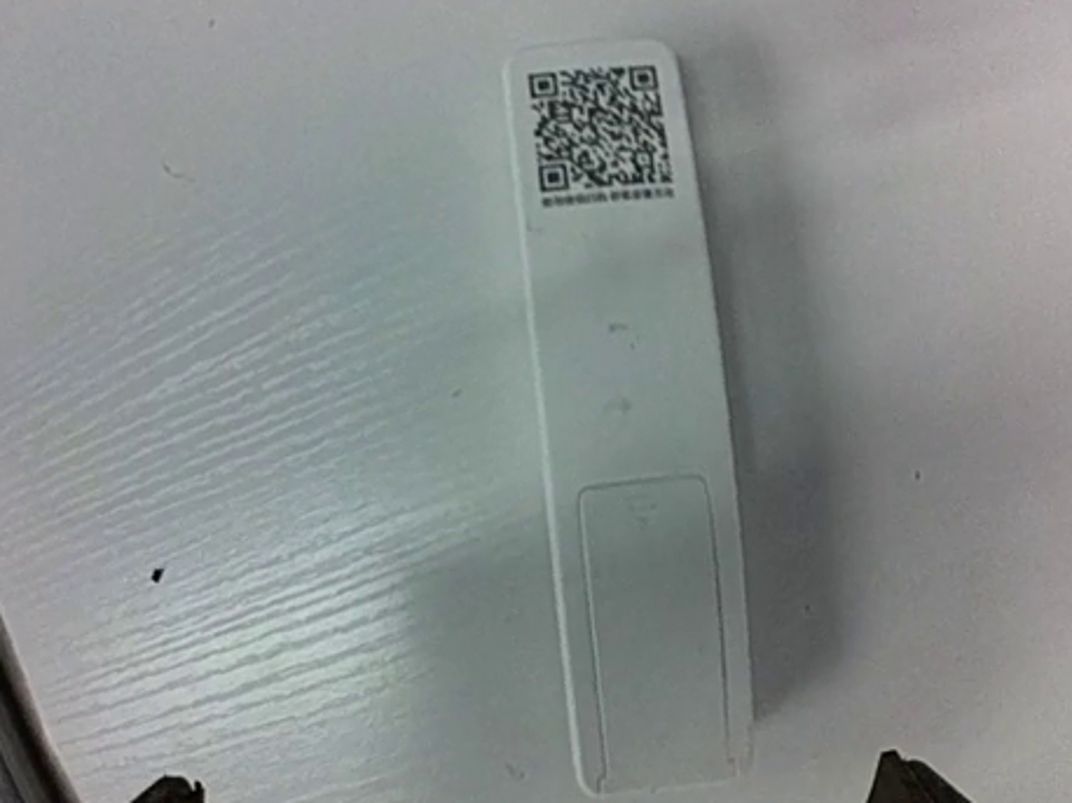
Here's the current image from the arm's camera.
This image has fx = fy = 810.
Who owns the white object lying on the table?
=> The photo doesn't show who owns it, so I can't tell.
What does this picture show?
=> A white remote control lies face down on a pale surface with a wood-grain texture, showing a printed code and a battery cover on its back.
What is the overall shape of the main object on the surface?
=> It is a long, narrow rectangle with rounded corners.
is the rectangular cover panel at [663, 616] over 1 cm wide
Write 1 for yes and 0 for no.
=> 1
